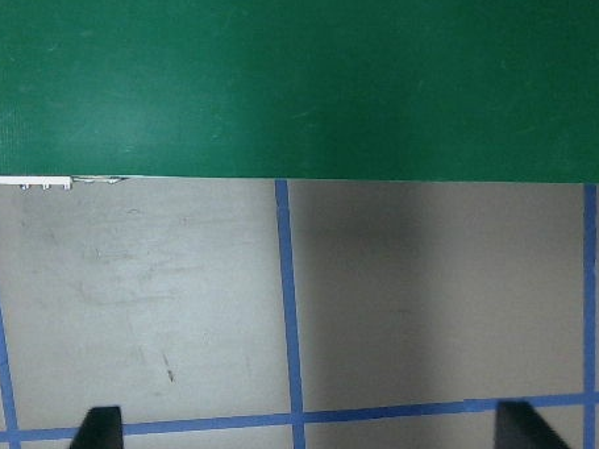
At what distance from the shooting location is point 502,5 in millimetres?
401

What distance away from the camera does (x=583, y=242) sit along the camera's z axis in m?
0.502

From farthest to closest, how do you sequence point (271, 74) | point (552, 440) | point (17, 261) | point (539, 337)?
point (539, 337) > point (17, 261) > point (271, 74) > point (552, 440)

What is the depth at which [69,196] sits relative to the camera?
0.475 m

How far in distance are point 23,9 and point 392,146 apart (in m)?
0.260

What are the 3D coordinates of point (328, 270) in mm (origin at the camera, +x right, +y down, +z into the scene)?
(23, 37, 496)

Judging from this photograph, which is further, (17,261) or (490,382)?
(490,382)

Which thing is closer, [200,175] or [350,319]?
[200,175]

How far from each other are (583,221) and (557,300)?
0.067m

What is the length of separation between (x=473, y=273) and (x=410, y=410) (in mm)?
126

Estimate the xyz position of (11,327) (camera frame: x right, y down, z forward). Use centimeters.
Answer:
(-23.7, 8.5, 49.2)

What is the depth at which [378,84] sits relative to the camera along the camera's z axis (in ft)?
1.324

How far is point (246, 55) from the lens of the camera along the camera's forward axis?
1.300 ft

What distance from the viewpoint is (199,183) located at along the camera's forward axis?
18.85 inches

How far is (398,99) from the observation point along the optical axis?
0.406 metres

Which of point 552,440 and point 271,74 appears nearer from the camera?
point 552,440

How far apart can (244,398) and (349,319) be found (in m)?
0.110

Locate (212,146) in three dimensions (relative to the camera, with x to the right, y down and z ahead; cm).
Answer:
(-5.8, -5.2, 40.3)

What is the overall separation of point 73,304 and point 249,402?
0.546 feet

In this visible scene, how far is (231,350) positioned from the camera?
50.4 cm

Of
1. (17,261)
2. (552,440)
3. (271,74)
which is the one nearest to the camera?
(552,440)

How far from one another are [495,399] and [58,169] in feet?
1.280

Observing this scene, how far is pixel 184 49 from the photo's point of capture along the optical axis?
0.393 m
